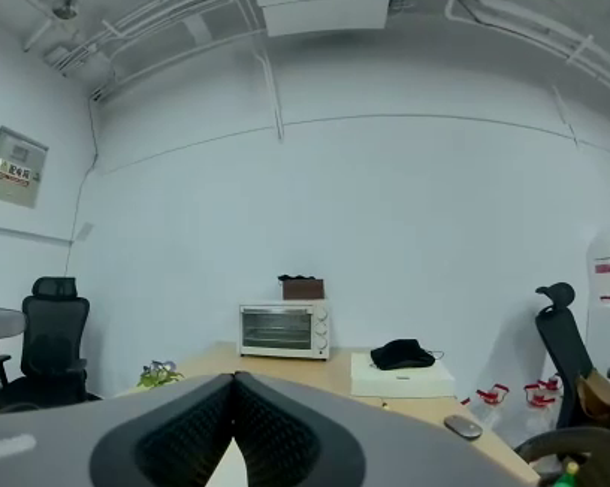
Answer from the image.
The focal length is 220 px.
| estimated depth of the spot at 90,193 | 1.40 m |
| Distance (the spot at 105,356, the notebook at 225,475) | 1.74 m |
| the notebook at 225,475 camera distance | 0.26 m |
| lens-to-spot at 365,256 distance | 1.25 m |
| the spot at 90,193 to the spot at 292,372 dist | 2.14 m |
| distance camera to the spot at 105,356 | 1.18 m |
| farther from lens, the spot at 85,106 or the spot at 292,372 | the spot at 85,106 |
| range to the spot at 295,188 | 1.34 m |
